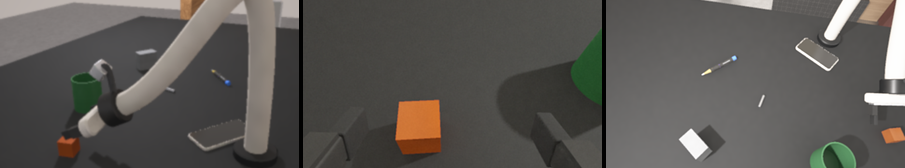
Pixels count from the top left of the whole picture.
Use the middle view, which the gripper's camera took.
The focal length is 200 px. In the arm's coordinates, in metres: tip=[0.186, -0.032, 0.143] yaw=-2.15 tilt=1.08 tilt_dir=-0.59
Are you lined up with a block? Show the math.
Block: at (419, 127)
Going straight down, the gripper lands at: (448, 154)
Gap right in the picture ≈ -0.024 m
Gap up in the picture ≈ 0.011 m
Picture right, in the arm's axes = (cos(yaw), sin(yaw)) = (cos(-2.15), sin(-2.15)) = (-0.547, -0.837)
Picture up, in the arm's axes = (-sin(yaw), cos(yaw)) = (0.837, -0.547)
Move = gap right · picture right + gap up · picture up = -0.024 · (-0.547, -0.837) + 0.011 · (0.837, -0.547) = (0.022, 0.014) m
Target = tip + move = (0.186, -0.032) + (0.022, 0.014) = (0.208, -0.018) m
Distance to move = √(0.022² + 0.014²) = 0.026 m
Lined up (within 0.02 m)? 0.026 ≥ 0.02, so no
